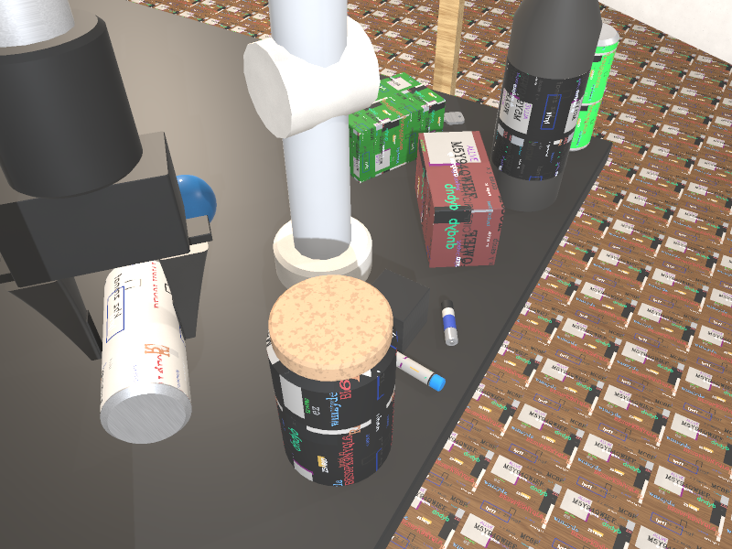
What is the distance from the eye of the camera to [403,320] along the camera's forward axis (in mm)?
511

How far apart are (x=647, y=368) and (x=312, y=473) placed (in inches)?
57.94

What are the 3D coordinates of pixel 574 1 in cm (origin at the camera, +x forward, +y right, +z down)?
(52.8, 17.0, -22.3)

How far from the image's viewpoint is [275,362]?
15.15 inches

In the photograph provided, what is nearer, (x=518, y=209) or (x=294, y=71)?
(x=294, y=71)

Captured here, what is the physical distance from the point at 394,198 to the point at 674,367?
131.5 centimetres

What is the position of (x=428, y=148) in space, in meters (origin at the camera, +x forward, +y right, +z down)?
(0.630, 0.061, -0.122)

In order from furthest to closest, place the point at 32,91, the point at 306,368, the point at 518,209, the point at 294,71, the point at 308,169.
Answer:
the point at 518,209, the point at 308,169, the point at 294,71, the point at 306,368, the point at 32,91

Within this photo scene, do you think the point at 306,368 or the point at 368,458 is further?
the point at 368,458

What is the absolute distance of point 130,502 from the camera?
0.45 metres

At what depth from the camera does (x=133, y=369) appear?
0.39 metres

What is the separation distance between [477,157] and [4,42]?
1.395 feet

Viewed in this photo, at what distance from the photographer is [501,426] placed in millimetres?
1573

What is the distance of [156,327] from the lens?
42.1cm

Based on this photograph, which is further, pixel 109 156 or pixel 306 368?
pixel 306 368

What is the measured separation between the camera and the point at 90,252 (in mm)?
358

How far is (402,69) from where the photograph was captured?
111.10 inches

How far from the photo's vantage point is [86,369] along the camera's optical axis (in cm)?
53.2

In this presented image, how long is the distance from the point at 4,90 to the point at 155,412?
19.7 cm

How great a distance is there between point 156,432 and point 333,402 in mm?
115

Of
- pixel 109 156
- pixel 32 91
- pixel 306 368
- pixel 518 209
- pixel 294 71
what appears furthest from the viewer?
pixel 518 209

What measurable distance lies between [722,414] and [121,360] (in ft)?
5.28

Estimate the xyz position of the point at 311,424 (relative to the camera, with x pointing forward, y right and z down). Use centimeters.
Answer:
(39.9, -3.4, 9.2)
